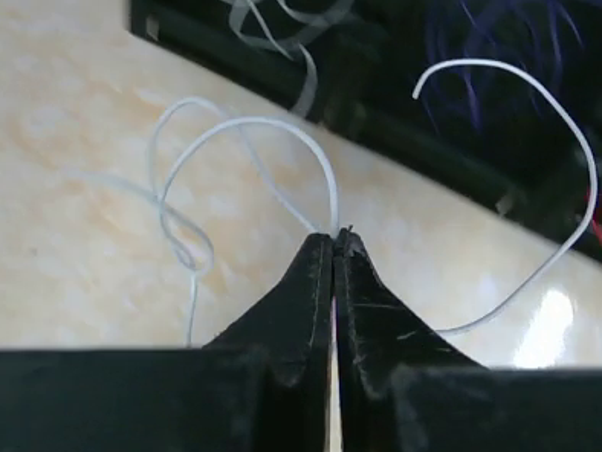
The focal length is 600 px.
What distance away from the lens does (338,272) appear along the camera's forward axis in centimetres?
11.7

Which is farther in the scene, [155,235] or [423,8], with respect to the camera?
[155,235]

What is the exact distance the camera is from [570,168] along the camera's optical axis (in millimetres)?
275

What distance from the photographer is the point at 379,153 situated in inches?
12.63

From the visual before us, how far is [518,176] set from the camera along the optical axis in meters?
0.315

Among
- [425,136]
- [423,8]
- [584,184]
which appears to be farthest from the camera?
[423,8]

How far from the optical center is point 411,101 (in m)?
0.344

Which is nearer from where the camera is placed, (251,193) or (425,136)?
(425,136)

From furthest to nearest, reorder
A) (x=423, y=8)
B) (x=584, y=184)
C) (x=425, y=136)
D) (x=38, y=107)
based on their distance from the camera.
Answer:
(x=38, y=107) > (x=423, y=8) > (x=425, y=136) > (x=584, y=184)

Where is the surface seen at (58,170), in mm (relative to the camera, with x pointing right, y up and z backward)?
(-146, 34, -365)

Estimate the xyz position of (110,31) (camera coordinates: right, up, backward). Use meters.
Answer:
(-0.114, 0.117, -0.355)

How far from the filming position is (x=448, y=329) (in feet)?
1.174

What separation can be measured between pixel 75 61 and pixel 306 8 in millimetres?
143

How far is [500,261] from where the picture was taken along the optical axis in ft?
1.154

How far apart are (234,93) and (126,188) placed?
0.087 m

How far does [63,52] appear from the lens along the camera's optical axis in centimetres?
35.8

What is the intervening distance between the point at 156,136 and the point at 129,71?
1.69 inches

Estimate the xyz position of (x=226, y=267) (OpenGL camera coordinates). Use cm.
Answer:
(-4.4, -2.4, -36.4)

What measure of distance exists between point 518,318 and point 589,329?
0.042 m

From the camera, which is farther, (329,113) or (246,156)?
(246,156)

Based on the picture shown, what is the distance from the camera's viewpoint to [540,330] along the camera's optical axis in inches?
13.93

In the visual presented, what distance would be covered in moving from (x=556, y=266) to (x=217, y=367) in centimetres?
35.2

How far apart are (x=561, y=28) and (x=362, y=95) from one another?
13.6 cm
